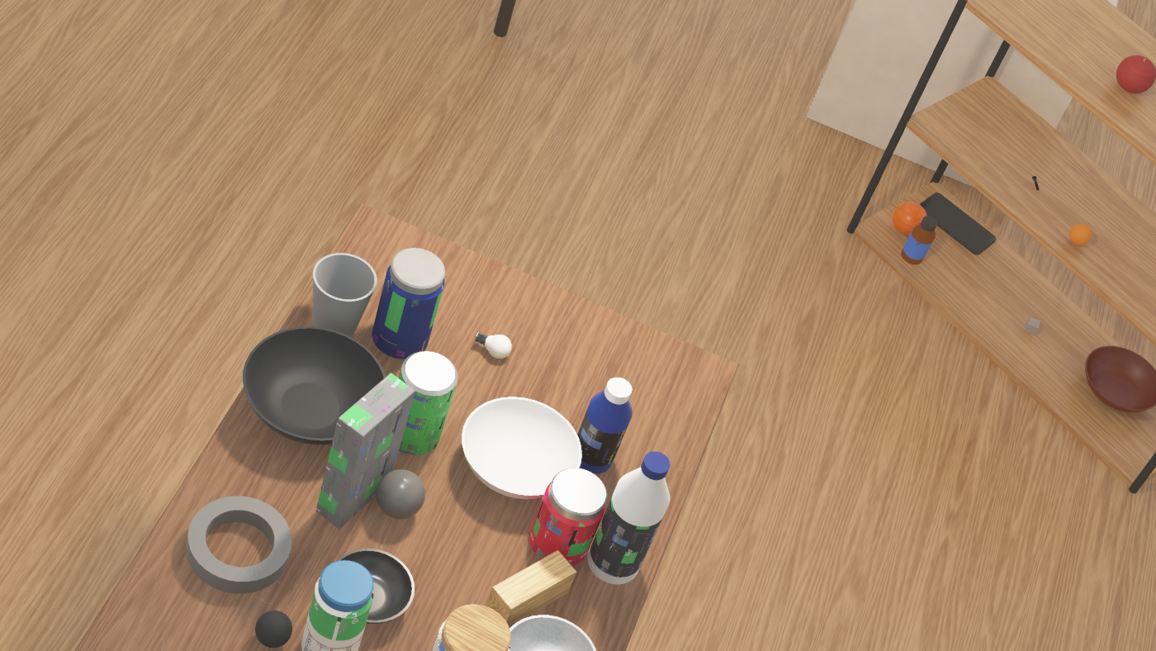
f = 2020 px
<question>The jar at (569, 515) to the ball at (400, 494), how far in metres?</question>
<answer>A straight line from the jar at (569, 515) to the ball at (400, 494) would be 0.19 metres long.</answer>
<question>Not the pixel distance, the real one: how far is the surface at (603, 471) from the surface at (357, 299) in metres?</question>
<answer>Straight-line distance, the surface at (603, 471) to the surface at (357, 299): 0.36 metres.</answer>
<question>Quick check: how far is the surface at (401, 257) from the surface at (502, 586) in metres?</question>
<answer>The estimated distance from the surface at (502, 586) to the surface at (401, 257) is 0.42 metres.</answer>
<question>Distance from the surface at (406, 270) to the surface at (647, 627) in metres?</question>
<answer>The distance separating the surface at (647, 627) and the surface at (406, 270) is roughly 1.10 metres.</answer>
